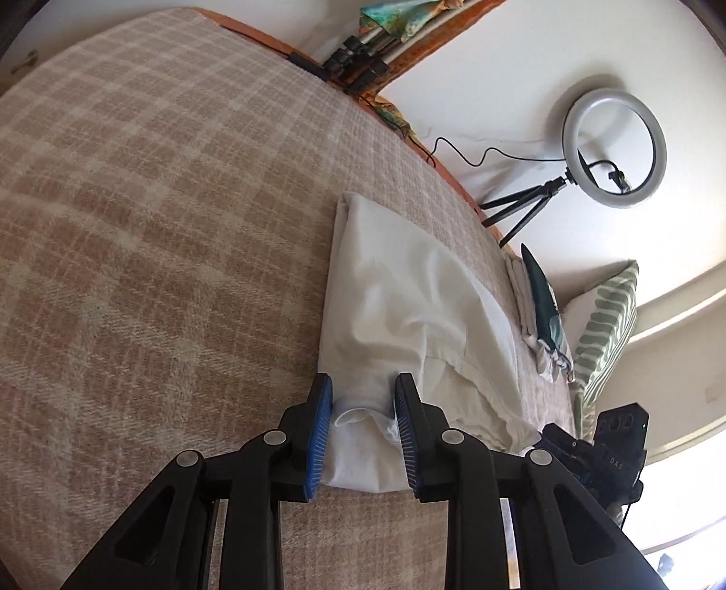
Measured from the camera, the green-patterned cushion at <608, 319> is 728 mm away.
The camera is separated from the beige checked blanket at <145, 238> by 109 mm.
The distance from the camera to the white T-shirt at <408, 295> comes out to 178 mm.
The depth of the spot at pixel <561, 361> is 483 mm.
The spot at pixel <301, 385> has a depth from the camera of 139 mm.
